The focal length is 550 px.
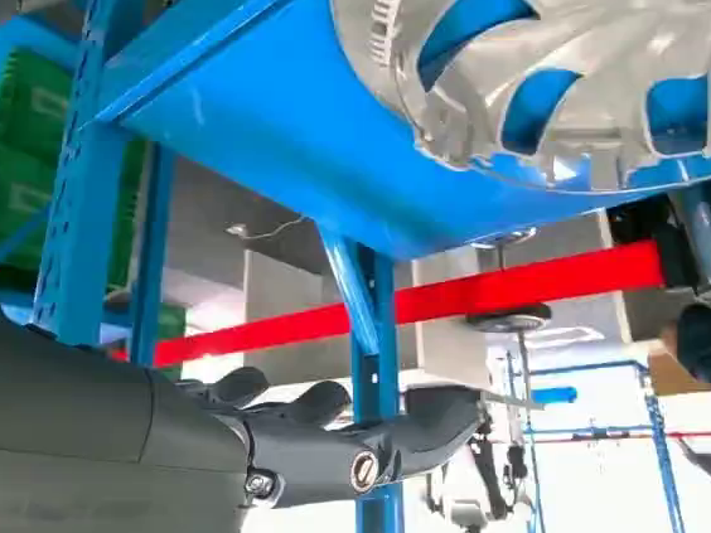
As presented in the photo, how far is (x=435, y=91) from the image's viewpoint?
13.64 inches

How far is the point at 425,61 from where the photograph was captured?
13.33 inches

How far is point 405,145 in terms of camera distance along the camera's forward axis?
438 mm

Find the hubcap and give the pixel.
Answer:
(608, 61)

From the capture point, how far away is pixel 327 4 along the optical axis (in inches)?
11.81

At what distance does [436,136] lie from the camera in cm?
35.4

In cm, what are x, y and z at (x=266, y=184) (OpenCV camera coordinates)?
(-8.2, -7.5, 49.7)

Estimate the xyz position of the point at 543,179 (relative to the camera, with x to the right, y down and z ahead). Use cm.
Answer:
(14.7, -6.8, 43.6)

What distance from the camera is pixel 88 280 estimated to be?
1.291 feet

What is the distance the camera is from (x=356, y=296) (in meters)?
0.66

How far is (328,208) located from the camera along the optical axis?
1.807ft
